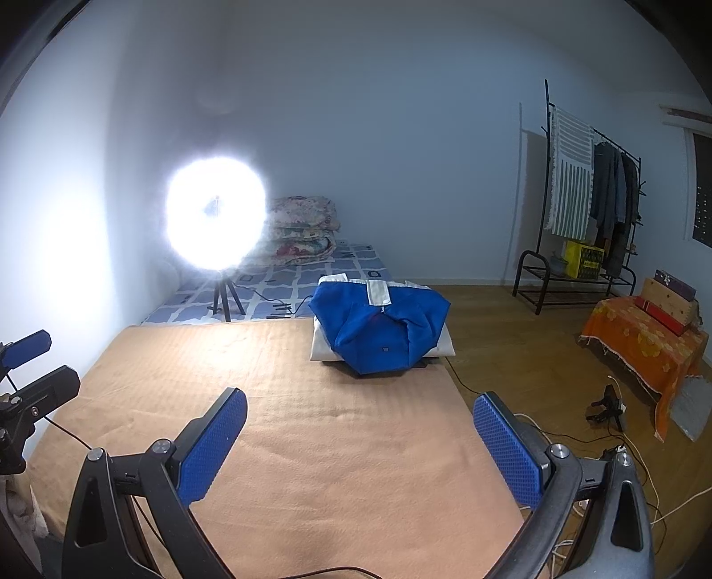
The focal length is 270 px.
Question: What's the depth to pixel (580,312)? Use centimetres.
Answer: 156.4 cm.

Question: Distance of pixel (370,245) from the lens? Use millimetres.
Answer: 1701 mm.

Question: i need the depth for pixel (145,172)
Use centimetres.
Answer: 68.3 cm.

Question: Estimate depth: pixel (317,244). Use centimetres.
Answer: 130.0 cm.

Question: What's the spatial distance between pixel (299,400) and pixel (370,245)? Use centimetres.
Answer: 136.3 cm.

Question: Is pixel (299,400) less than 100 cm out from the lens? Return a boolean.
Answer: True

